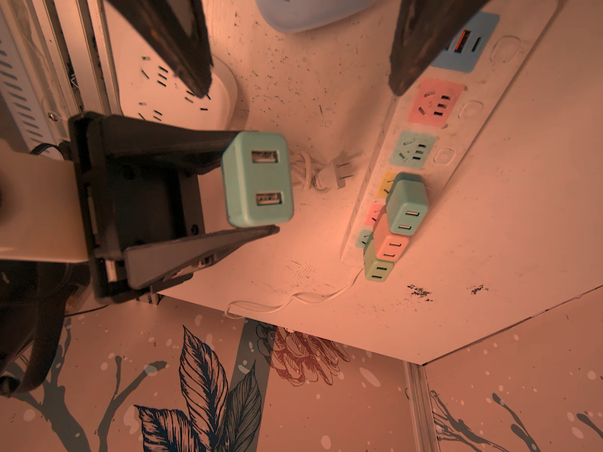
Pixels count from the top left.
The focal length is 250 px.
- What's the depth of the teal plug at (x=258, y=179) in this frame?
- 11.6cm
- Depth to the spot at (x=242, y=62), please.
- 24.0cm
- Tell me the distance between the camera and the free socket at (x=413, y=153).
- 24.9cm
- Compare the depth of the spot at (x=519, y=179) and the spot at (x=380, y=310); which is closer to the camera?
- the spot at (x=519, y=179)
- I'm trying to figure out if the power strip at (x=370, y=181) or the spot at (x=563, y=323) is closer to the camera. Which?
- the power strip at (x=370, y=181)
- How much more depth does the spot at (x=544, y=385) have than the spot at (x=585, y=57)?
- 25.0cm
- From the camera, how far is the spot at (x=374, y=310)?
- 52.3cm
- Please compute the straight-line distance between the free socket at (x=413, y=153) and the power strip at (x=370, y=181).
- 5.0cm
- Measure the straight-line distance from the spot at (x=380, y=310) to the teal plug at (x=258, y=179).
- 48.0cm
